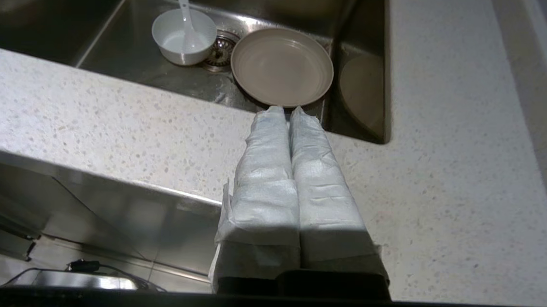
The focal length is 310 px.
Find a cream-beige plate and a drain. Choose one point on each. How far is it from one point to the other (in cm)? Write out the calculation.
Cream-beige plate: at (281, 63), depth ≈ 63.5 cm
Drain: at (216, 63), depth ≈ 63.1 cm
Offset in the image plane ≈ 13.0 cm
Depth offset = 63.5 - 63.1 = 0.4 cm
Distance = √(offset in the image plane² + depth offset²) = √(13.0² + 0.4²) = 13.0 cm
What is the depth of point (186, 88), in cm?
58.3
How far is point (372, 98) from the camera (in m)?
0.40
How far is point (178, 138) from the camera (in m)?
0.29
